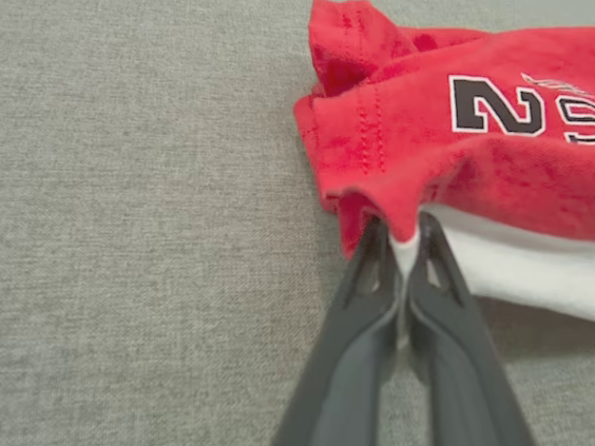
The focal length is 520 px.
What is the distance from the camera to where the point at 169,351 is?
142mm

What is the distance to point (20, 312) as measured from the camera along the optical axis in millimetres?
146

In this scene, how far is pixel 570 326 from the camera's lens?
6.10 inches

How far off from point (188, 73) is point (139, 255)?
94 mm

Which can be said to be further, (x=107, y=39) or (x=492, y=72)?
(x=107, y=39)

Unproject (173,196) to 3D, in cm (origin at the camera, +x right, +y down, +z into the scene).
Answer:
(-3.9, -0.9, 17.5)

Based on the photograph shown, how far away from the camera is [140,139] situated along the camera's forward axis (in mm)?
191

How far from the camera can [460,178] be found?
11.5cm

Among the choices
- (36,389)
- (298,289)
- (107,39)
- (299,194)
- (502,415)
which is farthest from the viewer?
(107,39)

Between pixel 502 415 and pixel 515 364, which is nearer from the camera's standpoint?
pixel 502 415

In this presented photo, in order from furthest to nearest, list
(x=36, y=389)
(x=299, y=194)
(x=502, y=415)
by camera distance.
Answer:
1. (x=299, y=194)
2. (x=36, y=389)
3. (x=502, y=415)

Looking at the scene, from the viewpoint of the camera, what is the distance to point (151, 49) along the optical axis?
0.230m

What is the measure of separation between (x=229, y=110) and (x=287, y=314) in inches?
3.67

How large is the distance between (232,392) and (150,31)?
173 millimetres

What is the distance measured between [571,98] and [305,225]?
0.099 metres

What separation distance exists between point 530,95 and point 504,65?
0.057 ft

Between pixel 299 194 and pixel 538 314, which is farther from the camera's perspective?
pixel 299 194

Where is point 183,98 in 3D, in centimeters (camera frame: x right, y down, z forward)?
(-4.4, -4.9, 20.9)

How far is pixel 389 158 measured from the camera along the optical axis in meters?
0.132

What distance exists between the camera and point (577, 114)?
15.3cm

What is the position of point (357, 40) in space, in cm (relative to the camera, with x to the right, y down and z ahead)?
(2.1, -6.3, 17.4)

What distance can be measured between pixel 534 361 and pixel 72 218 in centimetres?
14.6

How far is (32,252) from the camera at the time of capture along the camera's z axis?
158 mm
